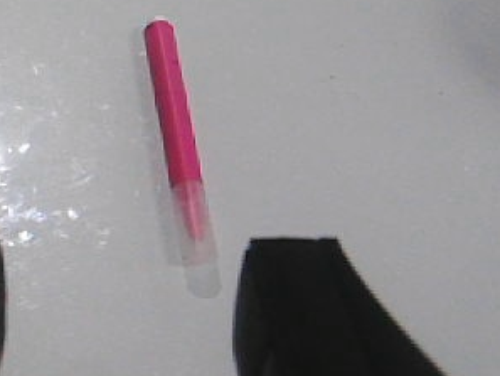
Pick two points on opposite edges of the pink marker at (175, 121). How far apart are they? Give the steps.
True size ≈ 12.6 cm
Opposite edges: (158, 18), (200, 263)
Apparent size = √((200 − 158)² + (263 − 18)²) = 249 px
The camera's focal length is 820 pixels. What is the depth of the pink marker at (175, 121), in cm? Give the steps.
Depth = focal length × true size ÷ apparent size = 820 × 12.6 ÷ 249 = 41.5 cm
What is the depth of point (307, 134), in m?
0.405
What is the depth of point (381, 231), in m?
0.378
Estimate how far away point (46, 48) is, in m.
0.429
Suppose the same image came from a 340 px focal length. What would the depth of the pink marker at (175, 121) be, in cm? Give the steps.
Depth = focal length × true size ÷ apparent size = 340 × 12.6 ÷ 249 = 17.2 cm
